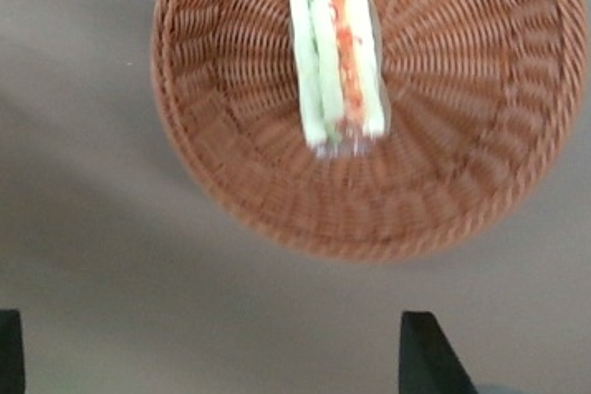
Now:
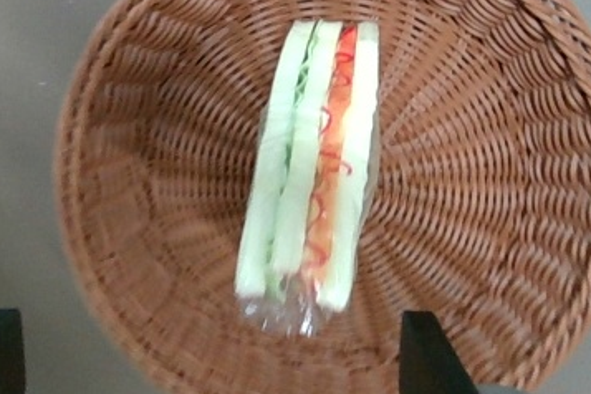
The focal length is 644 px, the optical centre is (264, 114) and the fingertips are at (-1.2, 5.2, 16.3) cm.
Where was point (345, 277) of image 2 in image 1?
[378, 109]
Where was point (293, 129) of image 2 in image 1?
[313, 27]
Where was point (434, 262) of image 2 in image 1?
[457, 93]
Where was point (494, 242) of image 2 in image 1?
[497, 63]
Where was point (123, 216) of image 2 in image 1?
[220, 136]
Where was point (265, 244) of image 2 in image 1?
[317, 107]
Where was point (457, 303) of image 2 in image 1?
[486, 119]
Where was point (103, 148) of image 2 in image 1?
[189, 91]
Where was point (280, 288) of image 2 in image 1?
[335, 131]
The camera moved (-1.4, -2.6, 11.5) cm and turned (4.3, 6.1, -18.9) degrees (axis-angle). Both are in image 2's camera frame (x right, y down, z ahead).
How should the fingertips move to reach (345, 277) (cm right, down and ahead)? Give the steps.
In image 1: (378, 109)
Lens distortion: small
With the camera's turn undone = (378, 109) rotated by (-4.3, -6.1, 18.9) degrees = (298, 182)
Shift in y = 182 − 277 = -95 px
Pixels from centre = 182 − 114 = 68 px
Depth = (focal length × move down − pixels from centre × move ahead) ÷ shift = (644 × (-2.6) − 68 × 11.5) ÷ (-95) = (-1674.4 − 782) ÷ (-95) = -2456.4 ÷ (-95) = 25.9 cm
Right of the camera = (x − centre x) × depth ÷ focal length = (345 − 264) × 25.9 ÷ 644 = 3.3 cm
Down from the camera = (y − centre y) × depth ÷ focal length = (277 − 114) × 25.9 ÷ 644 = 6.6 cm
From the fingertips = (right, down, depth) − fingertips = (3.3, 6.6, 25.9) − (-1.2, 5.2, 16.3) = (4.5, 1.4, 9.6) cm
Between the fingers? no
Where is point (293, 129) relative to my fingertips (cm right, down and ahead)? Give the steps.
In image 1: (313, 27)
Lens distortion: small
With the camera's turn undone = (313, 27) rotated by (-4.3, -6.1, 18.9) degrees = (263, 84)
Shift in y = 84 − 129 = -45 px
Pixels from centre = 84 − 114 = -30 px
Depth = (focal length × move down − pixels from centre × move ahead) ÷ shift = (644 × (-2.6) − (-30) × 11.5) ÷ (-45) = (-1674.4 − (-345)) ÷ (-45) = -1329.4 ÷ (-45) = 29.5 cm
Right of the camera = (x − centre x) × depth ÷ focal length = (293 − 264) × 29.5 ÷ 644 = 1.3 cm
Down from the camera = (y − centre y) × depth ÷ focal length = (129 − 114) × 29.5 ÷ 644 = 0.7 cm
From the fingertips = (right, down, depth) − fingertips = (1.3, 0.7, 29.5) − (-1.2, 5.2, 16.3) = (2.5, -4.5, 13.2) cm
Between the fingers? no
